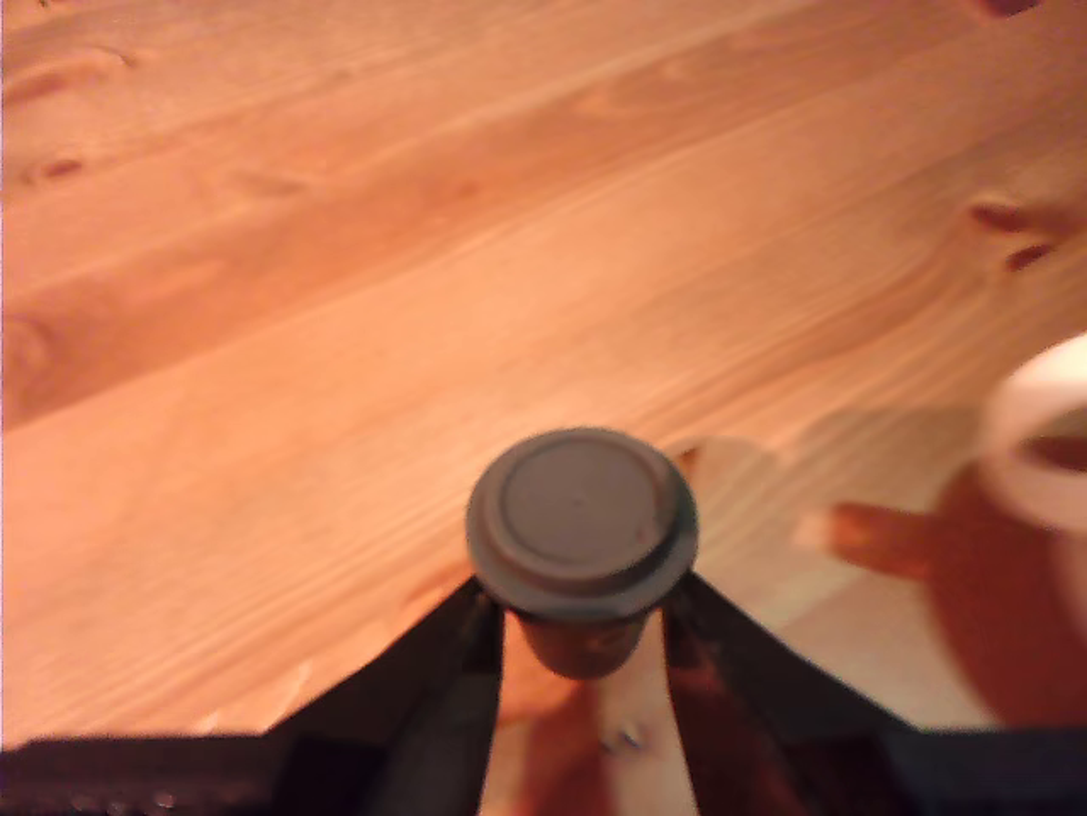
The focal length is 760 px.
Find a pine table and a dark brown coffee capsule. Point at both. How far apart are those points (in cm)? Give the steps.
Pine table: at (340, 340), depth ≈ 21.0 cm
Dark brown coffee capsule: at (580, 526), depth ≈ 11.8 cm
Gap across the image ≈ 7.2 cm
Depth gap = 21.0 − 11.8 = 9.2 cm
Straight-line distance = √(gap across the image² + depth gap²) = √(7.2² + 9.2²) = 11.7 cm
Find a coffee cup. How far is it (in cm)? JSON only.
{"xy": [1043, 442], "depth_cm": 19.2}
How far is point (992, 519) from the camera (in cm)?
18.1
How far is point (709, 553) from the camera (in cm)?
17.7
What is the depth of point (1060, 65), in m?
0.28
